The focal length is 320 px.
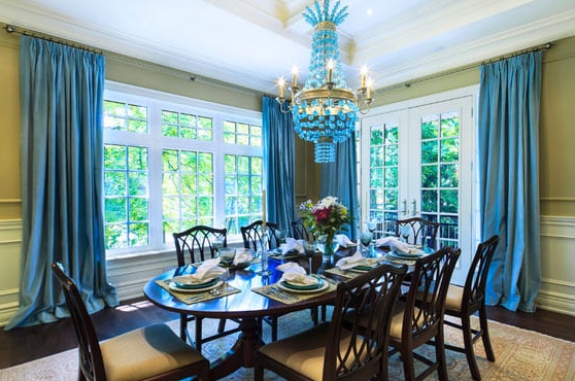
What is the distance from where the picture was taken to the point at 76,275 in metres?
3.04

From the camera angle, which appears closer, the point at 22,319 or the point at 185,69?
the point at 22,319

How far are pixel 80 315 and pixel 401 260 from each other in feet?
6.49

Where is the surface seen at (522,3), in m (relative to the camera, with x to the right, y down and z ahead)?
(2.06, -1.63, 2.88)

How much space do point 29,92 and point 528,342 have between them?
15.6ft

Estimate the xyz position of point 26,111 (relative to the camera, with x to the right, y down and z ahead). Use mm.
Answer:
(-2361, -711, 2859)

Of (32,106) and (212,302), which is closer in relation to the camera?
(212,302)

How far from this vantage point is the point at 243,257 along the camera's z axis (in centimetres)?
226

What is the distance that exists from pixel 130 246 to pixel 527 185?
430 centimetres

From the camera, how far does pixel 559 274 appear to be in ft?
10.7

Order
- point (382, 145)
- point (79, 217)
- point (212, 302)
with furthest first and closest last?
point (382, 145), point (79, 217), point (212, 302)

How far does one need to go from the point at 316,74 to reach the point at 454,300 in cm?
200

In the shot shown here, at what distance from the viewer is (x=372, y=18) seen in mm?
3500

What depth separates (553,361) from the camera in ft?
7.56

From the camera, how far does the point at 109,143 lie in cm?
347

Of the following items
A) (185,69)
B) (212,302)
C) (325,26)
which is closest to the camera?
(212,302)

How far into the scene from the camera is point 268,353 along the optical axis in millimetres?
1597

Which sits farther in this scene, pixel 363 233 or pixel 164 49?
pixel 164 49

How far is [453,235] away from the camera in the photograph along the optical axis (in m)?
3.94

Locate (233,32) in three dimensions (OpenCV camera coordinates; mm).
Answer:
(-555, -1618, 3299)

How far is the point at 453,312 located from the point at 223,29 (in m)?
3.20

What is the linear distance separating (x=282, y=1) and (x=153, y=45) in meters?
1.47

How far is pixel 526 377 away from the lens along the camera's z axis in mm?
2120
